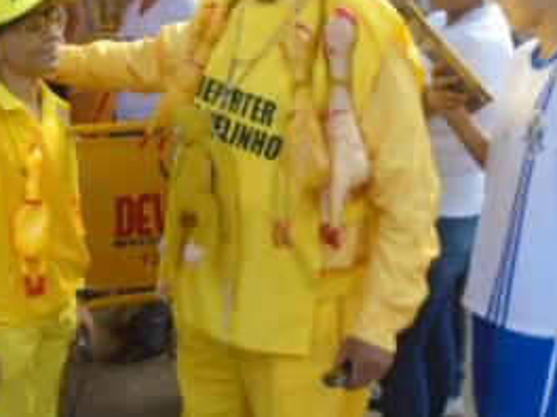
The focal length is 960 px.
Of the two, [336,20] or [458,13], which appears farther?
[458,13]

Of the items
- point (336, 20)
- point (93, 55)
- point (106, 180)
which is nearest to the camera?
point (336, 20)

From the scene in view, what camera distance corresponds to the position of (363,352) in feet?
7.86

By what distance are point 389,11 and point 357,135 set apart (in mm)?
349

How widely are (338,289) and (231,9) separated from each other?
817 millimetres

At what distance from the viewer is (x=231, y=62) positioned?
2538 millimetres

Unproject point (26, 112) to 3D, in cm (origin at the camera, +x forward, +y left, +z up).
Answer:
(262, 70, 27)

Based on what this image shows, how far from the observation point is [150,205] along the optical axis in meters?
4.51

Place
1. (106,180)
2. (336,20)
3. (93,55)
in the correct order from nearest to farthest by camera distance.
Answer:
1. (336,20)
2. (93,55)
3. (106,180)

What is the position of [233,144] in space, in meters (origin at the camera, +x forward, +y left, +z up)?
(2.49, 0.12, 0.17)

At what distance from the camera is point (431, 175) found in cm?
244

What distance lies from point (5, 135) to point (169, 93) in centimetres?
48

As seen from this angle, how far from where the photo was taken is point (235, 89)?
8.20 feet

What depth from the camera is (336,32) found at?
237 cm

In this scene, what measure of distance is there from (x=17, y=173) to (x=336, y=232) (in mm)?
895

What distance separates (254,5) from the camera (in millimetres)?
2539

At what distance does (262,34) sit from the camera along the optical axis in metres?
2.48

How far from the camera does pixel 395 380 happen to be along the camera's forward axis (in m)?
3.39

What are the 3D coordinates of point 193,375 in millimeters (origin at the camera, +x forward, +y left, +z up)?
(2805, 251, -490)

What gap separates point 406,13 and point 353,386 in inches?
39.7

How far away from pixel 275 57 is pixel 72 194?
813 millimetres

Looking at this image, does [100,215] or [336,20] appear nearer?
[336,20]

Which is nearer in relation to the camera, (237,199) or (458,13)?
(237,199)
